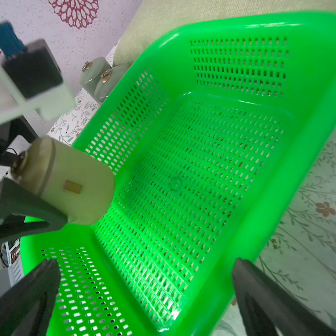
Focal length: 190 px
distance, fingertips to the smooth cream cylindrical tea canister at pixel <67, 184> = 11.8 cm
